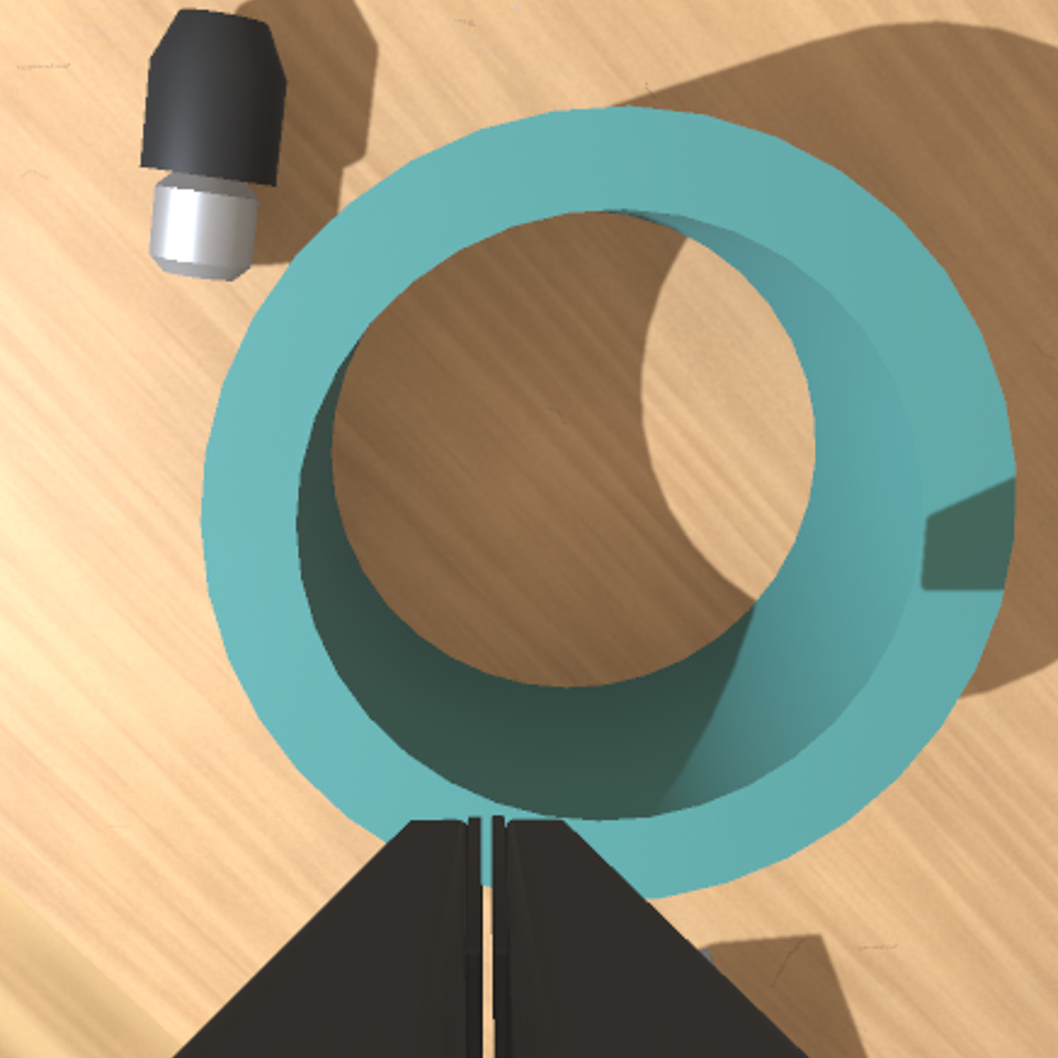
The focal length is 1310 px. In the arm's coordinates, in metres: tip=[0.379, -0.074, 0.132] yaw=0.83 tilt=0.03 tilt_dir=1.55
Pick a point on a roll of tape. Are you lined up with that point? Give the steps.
Roll of tape: pixel (746, 700)
Going straight down, the gripper lands at: (469, 554)
Offset right in the image ≈ 0.039 m
Offset up in the image ≈ -0.014 m
Image right, in the arm's axes = (cos(yaw), sin(yaw)) = (cos(0.83), sin(0.83)) = (0.675, 0.738)
Image up, in the arm's axes = (-sin(yaw), cos(yaw)) = (-0.738, 0.675)
Move = offset right × image right + offset up × image up = 0.039 × (0.675, 0.738) + (-0.014) × (-0.738, 0.675) = (0.037, 0.019) m
Target = tip + move = (0.379, -0.074) + (0.037, 0.019) = (0.416, -0.055) m
Distance to move = √(0.037² + 0.019²) = 0.042 m
Lined up (within 0.02 m)? 0.042 ≥ 0.02, so no
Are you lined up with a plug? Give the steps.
Plug: pixel (212, 139)
Going straight down, the gripper lands at: (469, 554)
Offset right in the image ≈ -0.035 m
Offset up in the image ≈ 0.063 m
Image right, in the arm's axes = (cos(yaw), sin(yaw)) = (cos(0.83), sin(0.83)) = (0.675, 0.738)
Image up, in the arm's axes = (-sin(yaw), cos(yaw)) = (-0.738, 0.675)
Move = offset right × image right + offset up × image up = -0.035 × (0.675, 0.738) + 0.063 × (-0.738, 0.675) = (-0.070, 0.017) m
Target = tip + move = (0.379, -0.074) + (-0.070, 0.017) = (0.309, -0.057) m
Distance to move = √((-0.070)² + 0.017²) = 0.072 m
Lined up (within 0.02 m)? 0.072 ≥ 0.02, so no
